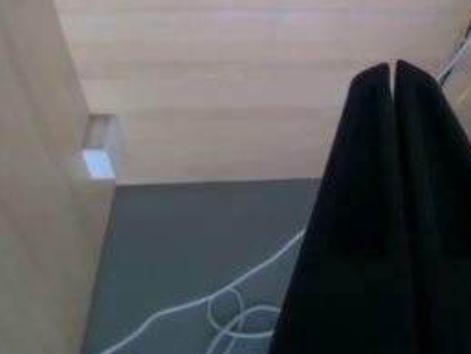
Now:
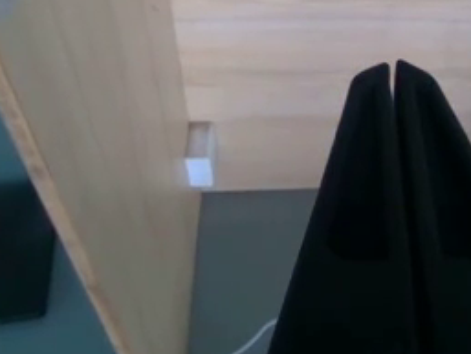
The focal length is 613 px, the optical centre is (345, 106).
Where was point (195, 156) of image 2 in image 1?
[93, 151]
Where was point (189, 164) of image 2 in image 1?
[87, 158]
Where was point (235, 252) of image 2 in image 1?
[143, 243]
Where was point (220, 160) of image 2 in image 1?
[126, 153]
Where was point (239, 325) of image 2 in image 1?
[139, 315]
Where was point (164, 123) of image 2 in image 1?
[33, 112]
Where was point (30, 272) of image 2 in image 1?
out of view
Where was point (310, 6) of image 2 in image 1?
out of view
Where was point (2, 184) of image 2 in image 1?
out of view
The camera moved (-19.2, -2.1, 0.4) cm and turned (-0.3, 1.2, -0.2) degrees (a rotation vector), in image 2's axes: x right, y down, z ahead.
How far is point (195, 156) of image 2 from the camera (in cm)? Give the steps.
Same point in image 1: (93, 151)
Lens distortion: small
Corrected for the turn = (93, 151) rotated by (0.3, -1.2, 0.2) degrees = (78, 147)
Shift in x = 78 − 195 = -117 px
Pixels from centre = 78 − 345 = -267 px
Depth = (focal length × move right − pixels from centre × move ahead) ÷ shift = (613 × (-19.2) − (-267) × 0.4) ÷ (-117) = (-11769.6 − (-106.8)) ÷ (-117) = -11662.8 ÷ (-117) = 99.7 cm
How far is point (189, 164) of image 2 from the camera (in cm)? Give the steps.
Same point in image 1: (87, 158)
Lens distortion: small
Corrected for the turn = (87, 158) rotated by (0.3, -1.2, 0.2) degrees = (72, 154)
Shift in x = 72 − 189 = -117 px
Pixels from centre = 72 − 345 = -273 px
Depth = (focal length × move right − pixels from centre × move ahead) ÷ shift = (613 × (-19.2) − (-273) × 0.4) ÷ (-117) = (-11769.6 − (-109.2)) ÷ (-117) = -11660.4 ÷ (-117) = 99.7 cm
